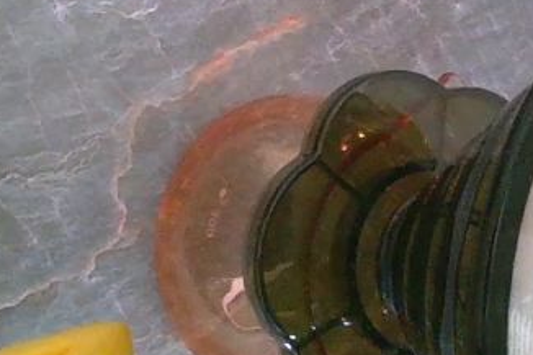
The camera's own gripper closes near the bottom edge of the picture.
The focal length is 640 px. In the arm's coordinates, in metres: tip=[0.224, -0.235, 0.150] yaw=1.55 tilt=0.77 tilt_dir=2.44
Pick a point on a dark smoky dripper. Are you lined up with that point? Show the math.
Dark smoky dripper: at (378, 260)
Going straight down, the gripper lands at: (117, 264)
Offset right in the picture ≈ 0.039 m
Offset up in the picture ≈ 0.008 m
Picture right, in the arm's axes = (cos(yaw), sin(yaw)) = (cos(1.55), sin(1.55)) = (0.021, 1.000)
Picture up, in the arm's axes = (-sin(yaw), cos(yaw)) = (-1.000, 0.021)
Move = offset right · picture right + offset up · picture up = 0.039 · (0.021, 1.000) + 0.008 · (-1.000, 0.021) = (-0.007, 0.039) m
Target = tip + move = (0.224, -0.235) + (-0.007, 0.039) = (0.217, -0.196) m
Length of the move = √((-0.007)² + 0.039²) = 0.040 m
Lined up (within 0.02 m)? 0.040 ≥ 0.02, so no
